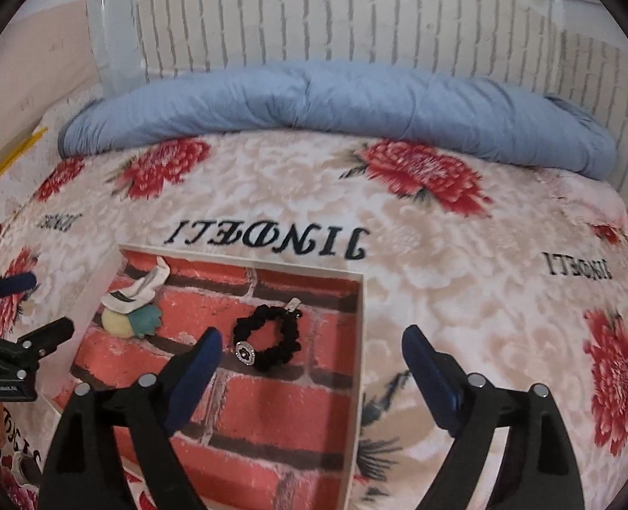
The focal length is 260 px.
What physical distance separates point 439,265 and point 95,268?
48.7 centimetres

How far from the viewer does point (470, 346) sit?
0.22m

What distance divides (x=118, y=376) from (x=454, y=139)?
73.3cm

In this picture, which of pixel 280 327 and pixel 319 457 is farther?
pixel 280 327

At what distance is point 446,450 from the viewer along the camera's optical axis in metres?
0.15

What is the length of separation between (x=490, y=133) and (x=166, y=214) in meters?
0.70

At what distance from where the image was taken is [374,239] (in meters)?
0.33

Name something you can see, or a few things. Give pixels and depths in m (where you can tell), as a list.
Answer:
- plush charm (133, 316): 0.209 m
- bracelet (268, 337)
- white brick wall (351, 25)

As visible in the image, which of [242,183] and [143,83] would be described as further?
[143,83]

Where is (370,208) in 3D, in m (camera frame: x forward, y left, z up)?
(0.361, -0.082, 0.067)

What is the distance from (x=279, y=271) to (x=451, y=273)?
0.20m

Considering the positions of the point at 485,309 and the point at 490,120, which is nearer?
the point at 485,309

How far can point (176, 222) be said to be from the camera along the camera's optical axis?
353mm

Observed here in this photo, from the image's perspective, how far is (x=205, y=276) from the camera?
0.28 m

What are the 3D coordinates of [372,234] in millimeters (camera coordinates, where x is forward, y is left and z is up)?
(331, -77, 27)

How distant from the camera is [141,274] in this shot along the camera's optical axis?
0.924ft

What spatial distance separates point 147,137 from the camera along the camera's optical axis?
22.03 inches

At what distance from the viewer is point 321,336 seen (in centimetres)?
23.9
